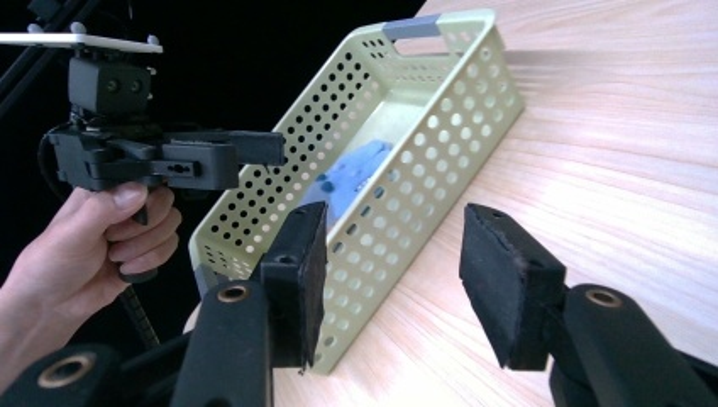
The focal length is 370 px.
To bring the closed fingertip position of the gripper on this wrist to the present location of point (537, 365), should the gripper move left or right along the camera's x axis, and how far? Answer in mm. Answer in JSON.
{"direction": "right", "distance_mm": 28}

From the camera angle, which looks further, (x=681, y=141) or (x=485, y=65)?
(x=485, y=65)

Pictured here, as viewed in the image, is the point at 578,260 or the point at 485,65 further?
the point at 485,65

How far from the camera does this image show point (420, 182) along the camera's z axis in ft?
0.854

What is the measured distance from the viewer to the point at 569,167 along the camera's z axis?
243 mm

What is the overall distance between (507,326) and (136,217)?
22.2 centimetres

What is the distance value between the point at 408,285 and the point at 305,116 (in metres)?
0.227

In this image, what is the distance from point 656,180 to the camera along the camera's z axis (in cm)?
20.4

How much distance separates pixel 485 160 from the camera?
0.953 ft

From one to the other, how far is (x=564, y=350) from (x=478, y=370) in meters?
0.167

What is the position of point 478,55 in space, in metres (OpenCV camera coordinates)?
(0.081, -0.100, 0.247)

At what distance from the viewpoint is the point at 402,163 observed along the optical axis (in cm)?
24.5

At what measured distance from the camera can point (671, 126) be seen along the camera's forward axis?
0.215 m

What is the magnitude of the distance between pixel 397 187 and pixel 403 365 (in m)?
0.119

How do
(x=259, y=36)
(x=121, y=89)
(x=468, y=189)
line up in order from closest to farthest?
1. (x=121, y=89)
2. (x=468, y=189)
3. (x=259, y=36)

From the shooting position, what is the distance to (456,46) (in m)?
0.297

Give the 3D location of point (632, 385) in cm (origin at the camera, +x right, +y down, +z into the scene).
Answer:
(3.5, 2.4, 4.7)

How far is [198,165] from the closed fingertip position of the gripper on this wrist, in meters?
0.127

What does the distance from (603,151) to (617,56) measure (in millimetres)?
85

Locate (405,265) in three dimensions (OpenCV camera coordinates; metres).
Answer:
(0.036, 0.048, 0.282)

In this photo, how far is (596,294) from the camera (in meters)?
0.067

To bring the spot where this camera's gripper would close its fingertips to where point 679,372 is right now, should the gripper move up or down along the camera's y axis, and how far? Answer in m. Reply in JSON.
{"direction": "down", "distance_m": 0.016}

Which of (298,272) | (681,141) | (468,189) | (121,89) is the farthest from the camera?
(468,189)

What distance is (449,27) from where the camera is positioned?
0.285 meters

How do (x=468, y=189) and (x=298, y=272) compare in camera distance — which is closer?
(x=298, y=272)

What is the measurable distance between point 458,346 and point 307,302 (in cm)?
18.3

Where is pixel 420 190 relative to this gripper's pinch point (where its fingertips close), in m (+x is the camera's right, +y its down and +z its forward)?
(0.036, -0.015, 0.151)
